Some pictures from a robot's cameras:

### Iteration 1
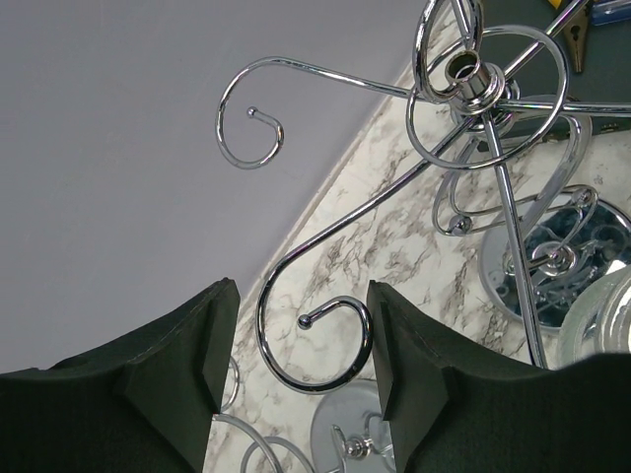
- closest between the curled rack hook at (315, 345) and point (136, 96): point (136, 96)
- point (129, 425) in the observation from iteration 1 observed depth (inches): 2.6
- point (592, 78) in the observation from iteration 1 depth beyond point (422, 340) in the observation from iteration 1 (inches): 11.2

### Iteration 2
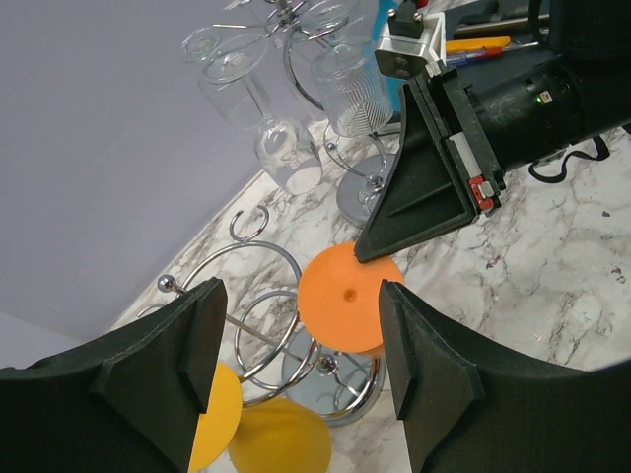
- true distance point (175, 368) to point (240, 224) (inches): 26.9

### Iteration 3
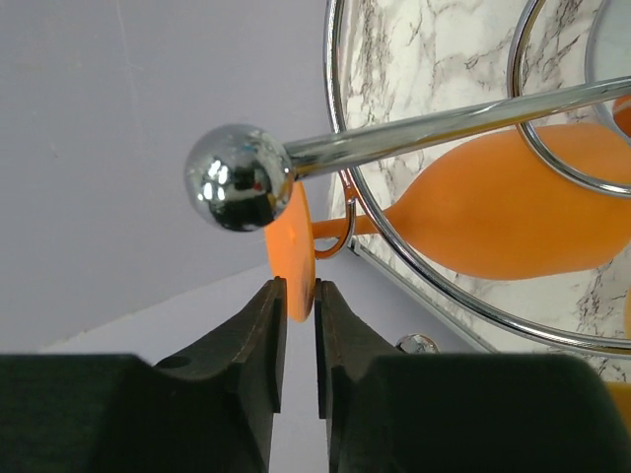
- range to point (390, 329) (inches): 18.9
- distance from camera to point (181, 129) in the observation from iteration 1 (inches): 16.7
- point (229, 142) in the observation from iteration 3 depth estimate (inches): 1.9
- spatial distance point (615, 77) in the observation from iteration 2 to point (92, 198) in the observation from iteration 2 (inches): 28.3
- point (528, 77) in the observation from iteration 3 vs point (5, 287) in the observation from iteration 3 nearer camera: point (528, 77) in the observation from iteration 3
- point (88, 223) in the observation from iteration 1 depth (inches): 16.5
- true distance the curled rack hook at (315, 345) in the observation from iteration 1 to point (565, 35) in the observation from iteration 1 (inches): 18.0
